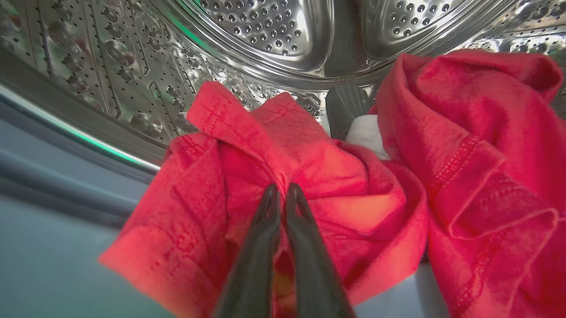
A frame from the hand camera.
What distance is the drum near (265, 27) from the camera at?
About 0.304 meters
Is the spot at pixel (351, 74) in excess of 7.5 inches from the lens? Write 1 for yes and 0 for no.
1
